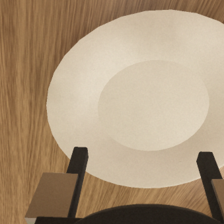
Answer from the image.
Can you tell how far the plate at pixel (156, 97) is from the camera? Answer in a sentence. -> The plate at pixel (156, 97) has a depth from the camera of 15.4 centimetres.
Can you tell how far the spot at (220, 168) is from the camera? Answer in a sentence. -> The spot at (220, 168) has a depth from the camera of 20.1 centimetres.
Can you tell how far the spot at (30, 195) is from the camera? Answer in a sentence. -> The spot at (30, 195) has a depth from the camera of 24.1 centimetres.
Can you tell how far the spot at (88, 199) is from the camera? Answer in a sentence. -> The spot at (88, 199) has a depth from the camera of 24.1 centimetres.
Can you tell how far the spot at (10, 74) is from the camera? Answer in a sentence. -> The spot at (10, 74) has a depth from the camera of 15.5 centimetres.
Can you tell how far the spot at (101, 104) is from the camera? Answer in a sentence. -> The spot at (101, 104) has a depth from the camera of 16.1 centimetres.
